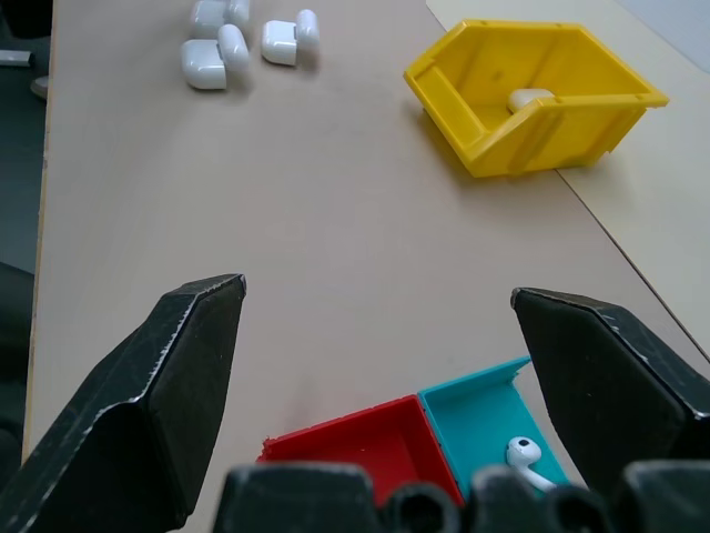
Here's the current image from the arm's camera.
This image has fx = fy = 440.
In this picture, how far from the camera is pixel (107,100)? Answer in metres.
0.305
What's the depth to pixel (61,431)? Answer in metres.
0.054
depth from camera for pixel (612,99)
Answer in metres.
0.317
Which of the two, pixel (206,378) or pixel (139,74), is further from the camera?
pixel (139,74)
How far away from the viewer does pixel (443,119) sit? Answer in metres.
0.336
How far does the camera sit from pixel (575,402)? Answer in metres.
0.077
What's the 3D distance pixel (612,99) to pixel (107,100)? Answer in metres.
0.364
How far are pixel (443,119) and pixel (206,378) from each other? Answer in metres.
0.309
